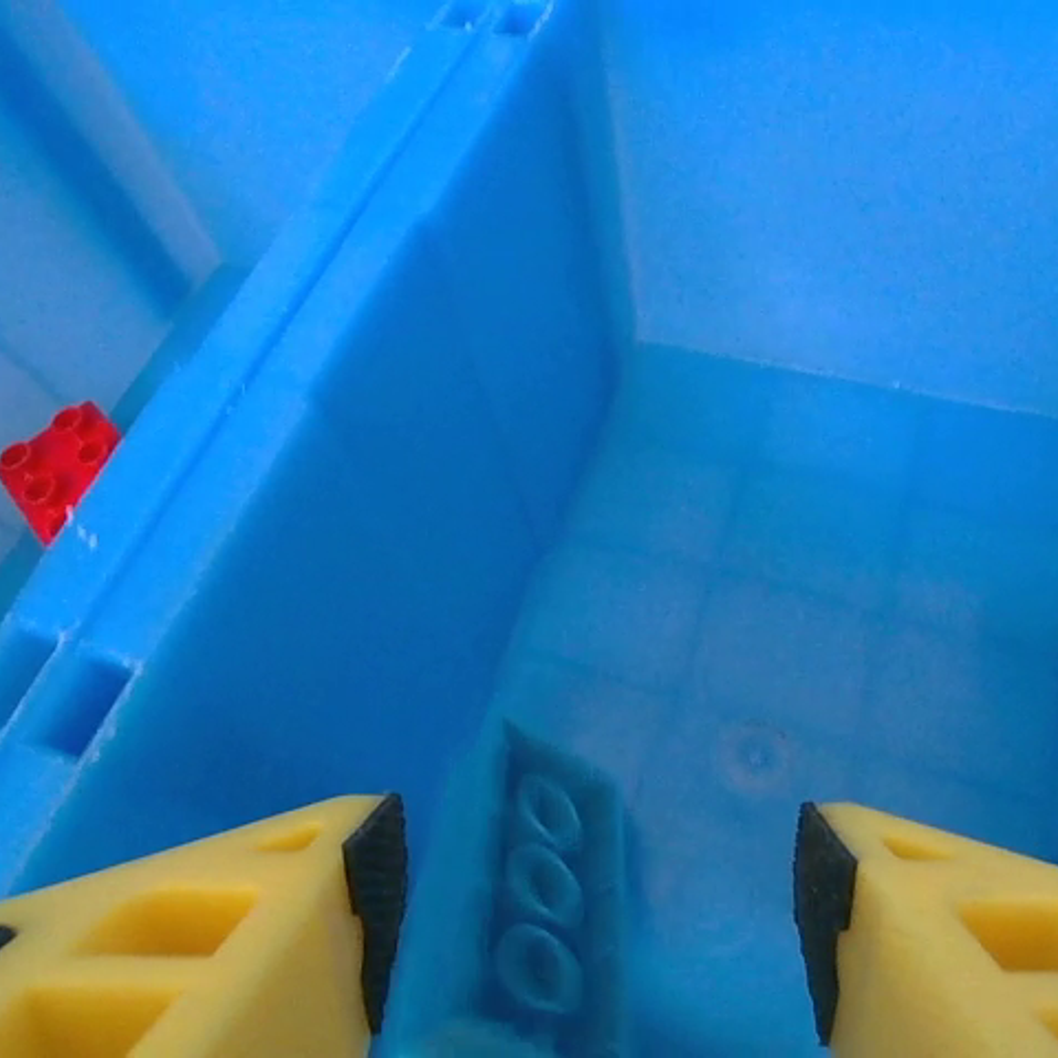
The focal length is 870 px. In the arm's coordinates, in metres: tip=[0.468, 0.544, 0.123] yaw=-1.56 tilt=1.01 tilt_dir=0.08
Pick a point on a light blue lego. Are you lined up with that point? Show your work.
Light blue lego: at (541, 891)
Where the gripper would land, going straight down: (646, 938)
Gap right in the picture: about -0.019 m
Gap up in the picture: about 0.006 m
Picture right, in the arm's axes = (cos(yaw), sin(yaw)) = (cos(-1.56), sin(-1.56)) = (0.011, -1.000)
Picture up, in the arm's axes = (-sin(yaw), cos(yaw)) = (1.000, 0.011)
Move = gap right * picture right + gap up * picture up = -0.019 * (0.011, -1.000) + 0.006 * (1.000, 0.011) = (0.006, 0.019) m
Goal = tip + move = (0.468, 0.544) + (0.006, 0.019) = (0.474, 0.563) m
Distance to move = sqrt(0.006^2 + 0.019^2) = 0.01992 m
Lined up (within 0.02 m)? 0.01992 < 0.02, so yes
